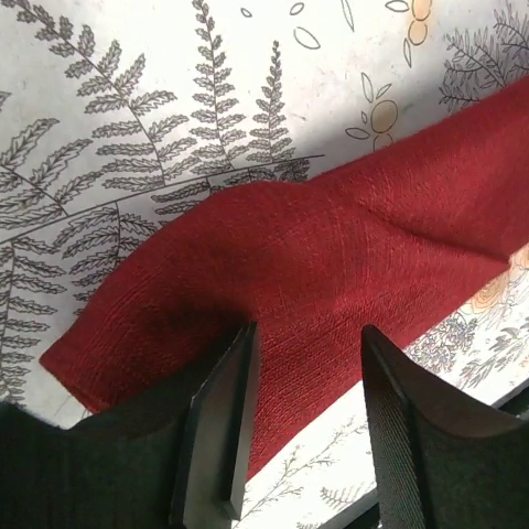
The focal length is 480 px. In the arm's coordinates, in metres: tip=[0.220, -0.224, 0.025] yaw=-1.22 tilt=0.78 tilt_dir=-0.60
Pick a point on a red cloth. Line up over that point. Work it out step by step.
Red cloth: pixel (369, 245)
Going straight down, the gripper lands at: (295, 322)
Error right in the picture ≈ 0.025 m
Error up in the picture ≈ 0.023 m
Picture right, in the arm's axes = (cos(yaw), sin(yaw)) = (cos(-1.22), sin(-1.22)) = (0.344, -0.939)
Picture up, in the arm's axes = (-sin(yaw), cos(yaw)) = (0.939, 0.344)
Move = error right * picture right + error up * picture up = 0.025 * (0.344, -0.939) + 0.023 * (0.939, 0.344) = (0.030, -0.016) m
Goal = tip + move = (0.220, -0.224) + (0.030, -0.016) = (0.250, -0.240) m
Length of the move = sqrt(0.030^2 + (-0.016)^2) = 0.034 m
Already lined up (within 0.02 m)? 0.034 >= 0.02, so no
